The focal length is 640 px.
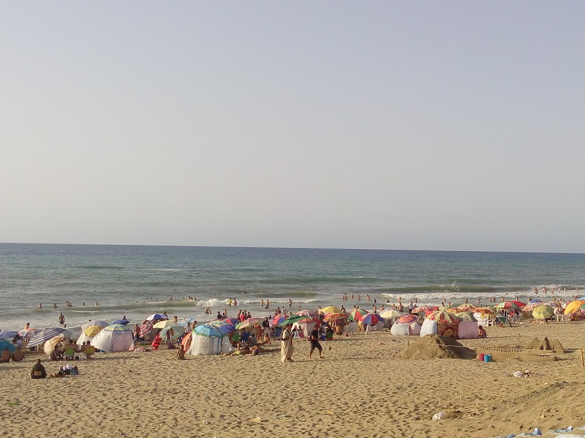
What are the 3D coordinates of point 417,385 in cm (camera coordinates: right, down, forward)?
(321, 430, 1599)

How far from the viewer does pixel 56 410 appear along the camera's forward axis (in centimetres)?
1517

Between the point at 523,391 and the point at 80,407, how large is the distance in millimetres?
10274

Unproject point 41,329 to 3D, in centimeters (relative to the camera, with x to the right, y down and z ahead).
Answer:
(-963, 432, 2591)

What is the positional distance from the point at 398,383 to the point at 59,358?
1316 centimetres

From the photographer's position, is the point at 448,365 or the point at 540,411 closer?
the point at 540,411

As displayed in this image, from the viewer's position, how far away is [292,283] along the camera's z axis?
216 feet

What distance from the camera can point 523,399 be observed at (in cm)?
1229

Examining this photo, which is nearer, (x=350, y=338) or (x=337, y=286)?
(x=350, y=338)

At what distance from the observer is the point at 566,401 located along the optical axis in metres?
11.0

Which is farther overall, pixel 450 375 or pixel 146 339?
pixel 146 339

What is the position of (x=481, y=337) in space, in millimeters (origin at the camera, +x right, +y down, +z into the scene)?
(8179, 5181, 26692)

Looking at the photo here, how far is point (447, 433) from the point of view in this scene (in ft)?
36.0

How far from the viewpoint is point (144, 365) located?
848 inches

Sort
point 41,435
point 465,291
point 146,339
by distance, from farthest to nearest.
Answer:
point 465,291 > point 146,339 > point 41,435

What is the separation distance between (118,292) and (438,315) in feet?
109

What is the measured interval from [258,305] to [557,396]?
35.0 m

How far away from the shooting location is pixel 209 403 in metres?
15.2

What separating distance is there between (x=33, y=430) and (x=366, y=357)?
11427mm

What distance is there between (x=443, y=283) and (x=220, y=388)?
5515 centimetres

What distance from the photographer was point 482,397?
13986 millimetres

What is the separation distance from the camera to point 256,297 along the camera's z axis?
52280 mm

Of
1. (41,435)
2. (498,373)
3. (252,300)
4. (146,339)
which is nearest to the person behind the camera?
(41,435)
